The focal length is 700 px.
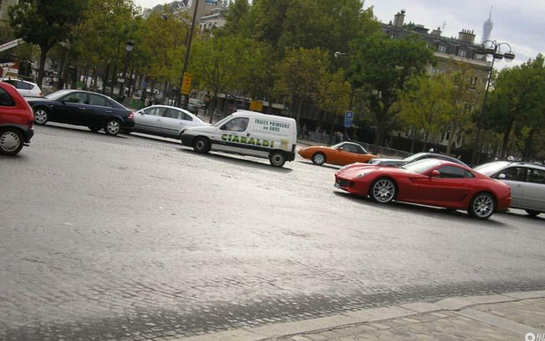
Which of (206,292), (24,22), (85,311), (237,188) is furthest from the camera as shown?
(24,22)

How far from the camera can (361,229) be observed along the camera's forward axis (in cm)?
1223

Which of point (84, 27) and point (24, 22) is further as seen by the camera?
point (84, 27)

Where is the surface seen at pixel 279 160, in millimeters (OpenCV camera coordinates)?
(244, -362, 25296)

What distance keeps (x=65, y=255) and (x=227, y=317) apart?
206 centimetres

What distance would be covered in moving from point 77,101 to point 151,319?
815 inches

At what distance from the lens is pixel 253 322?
19.4 ft

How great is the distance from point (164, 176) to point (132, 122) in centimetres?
1143

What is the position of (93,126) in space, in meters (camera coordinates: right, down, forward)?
(-6.55, -1.62, 25.49)

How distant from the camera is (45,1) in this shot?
169 feet

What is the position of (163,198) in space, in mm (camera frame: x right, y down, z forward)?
(-1875, 487, 11984)

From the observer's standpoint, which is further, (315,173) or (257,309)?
(315,173)

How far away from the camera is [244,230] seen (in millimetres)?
10057

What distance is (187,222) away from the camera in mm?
9954

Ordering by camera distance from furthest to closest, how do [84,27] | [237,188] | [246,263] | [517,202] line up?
[84,27] → [517,202] → [237,188] → [246,263]

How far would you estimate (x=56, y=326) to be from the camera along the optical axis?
16.7 ft

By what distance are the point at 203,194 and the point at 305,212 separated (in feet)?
6.52

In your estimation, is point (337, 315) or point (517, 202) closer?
point (337, 315)

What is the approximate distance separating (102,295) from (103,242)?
1996 millimetres

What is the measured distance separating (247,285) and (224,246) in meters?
1.66

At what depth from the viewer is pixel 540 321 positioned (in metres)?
7.14

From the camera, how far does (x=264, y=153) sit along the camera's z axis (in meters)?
25.0

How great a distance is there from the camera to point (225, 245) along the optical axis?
346 inches
